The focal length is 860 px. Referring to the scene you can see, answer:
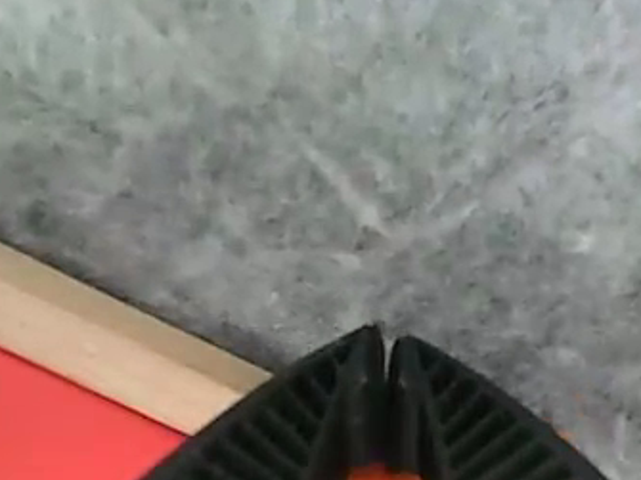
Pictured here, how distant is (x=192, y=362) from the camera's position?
127 mm

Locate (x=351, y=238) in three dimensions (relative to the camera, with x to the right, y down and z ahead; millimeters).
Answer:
(4, 0, 123)

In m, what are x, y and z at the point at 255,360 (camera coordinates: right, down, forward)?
(-0.010, 0.018, 0.132)

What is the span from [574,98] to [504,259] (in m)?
0.025

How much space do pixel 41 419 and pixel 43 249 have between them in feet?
0.079

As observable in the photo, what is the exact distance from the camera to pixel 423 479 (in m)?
0.110

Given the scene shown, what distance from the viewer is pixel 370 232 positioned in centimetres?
12.3

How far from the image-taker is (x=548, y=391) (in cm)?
12.8

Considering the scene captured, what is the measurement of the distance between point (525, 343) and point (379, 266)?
0.081 feet

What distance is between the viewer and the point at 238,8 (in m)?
0.115

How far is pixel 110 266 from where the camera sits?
13.0cm

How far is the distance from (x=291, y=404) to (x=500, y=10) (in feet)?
0.188

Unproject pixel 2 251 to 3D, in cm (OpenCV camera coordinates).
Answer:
(-4.4, 0.2, 12.8)

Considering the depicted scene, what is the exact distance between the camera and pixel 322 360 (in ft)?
0.387

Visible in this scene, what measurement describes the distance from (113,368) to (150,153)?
0.031 m

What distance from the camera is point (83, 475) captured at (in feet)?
0.431

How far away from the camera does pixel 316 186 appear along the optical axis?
0.121m

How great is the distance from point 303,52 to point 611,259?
0.171ft
